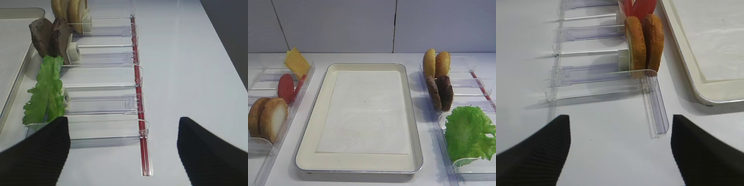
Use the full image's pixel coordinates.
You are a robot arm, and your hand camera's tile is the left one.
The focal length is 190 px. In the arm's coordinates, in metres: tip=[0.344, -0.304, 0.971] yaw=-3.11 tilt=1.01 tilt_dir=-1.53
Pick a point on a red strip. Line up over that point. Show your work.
Red strip: at (139, 100)
Going straight down, the gripper lands at: (126, 180)
Gap right in the picture: about 0.024 m
Gap up in the picture: about 0.131 m
Picture right, in the arm's axes = (cos(yaw), sin(yaw)) = (cos(-3.11), sin(-3.11)) = (-1.000, -0.032)
Picture up, in the arm's axes = (-sin(yaw), cos(yaw)) = (0.032, -1.000)
Move = gap right * picture right + gap up * picture up = 0.024 * (-1.000, -0.032) + 0.131 * (0.032, -1.000) = (-0.020, -0.132) m
Target = tip + move = (0.344, -0.304) + (-0.020, -0.132) = (0.324, -0.436) m
Distance to move = sqrt((-0.020)^2 + (-0.132)^2) = 0.134 m
Lined up before moving (within 0.02 m)? 0.134 >= 0.02, so no
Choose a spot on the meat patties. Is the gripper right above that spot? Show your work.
Meat patties: at (48, 36)
Going straight down, the gripper lands at: (126, 180)
Gap right in the picture: about -0.139 m
Gap up in the picture: about 0.227 m
Picture right, in the arm's axes = (cos(yaw), sin(yaw)) = (cos(-3.11), sin(-3.11)) = (-1.000, -0.032)
Picture up, in the arm's axes = (-sin(yaw), cos(yaw)) = (0.032, -1.000)
Move = gap right * picture right + gap up * picture up = -0.139 * (-1.000, -0.032) + 0.227 * (0.032, -1.000) = (0.146, -0.223) m
Target = tip + move = (0.344, -0.304) + (0.146, -0.223) = (0.490, -0.527) m
Distance to move = sqrt(0.146^2 + (-0.223)^2) = 0.267 m
Lined up (within 0.02 m)? 0.267 >= 0.02, so no
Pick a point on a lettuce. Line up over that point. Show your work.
Lettuce: at (46, 91)
Going straight down, the gripper lands at: (126, 180)
Gap right in the picture: about -0.108 m
Gap up in the picture: about 0.098 m
Picture right, in the arm's axes = (cos(yaw), sin(yaw)) = (cos(-3.11), sin(-3.11)) = (-1.000, -0.032)
Picture up, in the arm's axes = (-sin(yaw), cos(yaw)) = (0.032, -1.000)
Move = gap right * picture right + gap up * picture up = -0.108 * (-1.000, -0.032) + 0.098 * (0.032, -1.000) = (0.111, -0.095) m
Target = tip + move = (0.344, -0.304) + (0.111, -0.095) = (0.455, -0.399) m
Distance to move = sqrt(0.111^2 + (-0.095)^2) = 0.146 m
Lined up before moving (within 0.02 m)? 0.146 >= 0.02, so no
